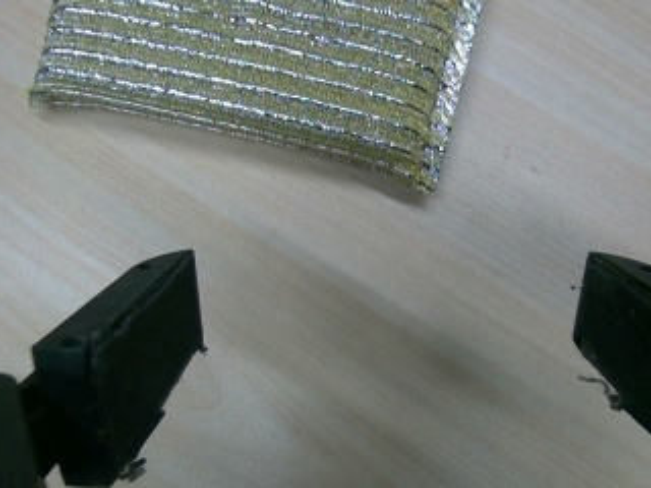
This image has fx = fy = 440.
**depth from camera for pixel column 420, row 159**
Estimated at 129 mm.

**How far is pixel column 344, row 110 from where the picture was taken?**
Estimated at 130 mm.

**How far are pixel column 588, row 230 and pixel column 420, row 159 from each other?**
My estimate is 57 mm.

**I want to know how far pixel column 452, row 169 is from the camera.**
Roughly 136 mm from the viewpoint.

